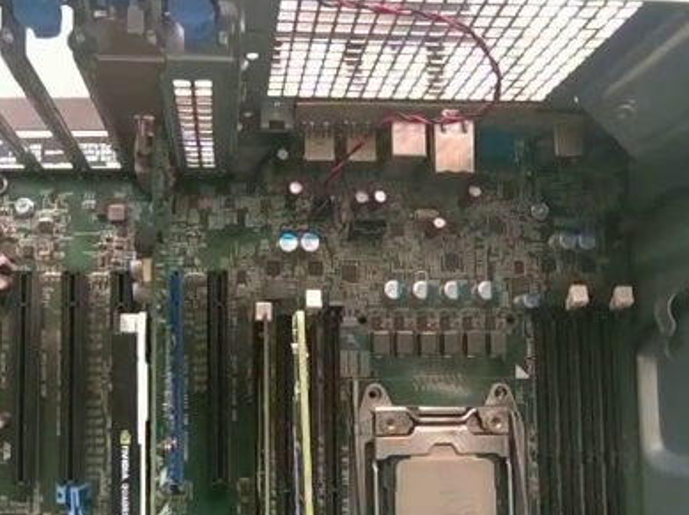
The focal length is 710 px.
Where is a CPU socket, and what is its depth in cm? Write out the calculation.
Location: (440, 514)
Opposite edges: (354, 505), (528, 500)
Apparent size = √((528 - 354)² + (505 - 500)²) = 174 px
Real size ≈ 7.6 cm
Depth = focal length · real size / apparent size = 710 · 7.6 / 174 = 31.0 cm
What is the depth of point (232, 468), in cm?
30.0
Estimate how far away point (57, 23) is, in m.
0.192
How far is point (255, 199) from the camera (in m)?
0.310
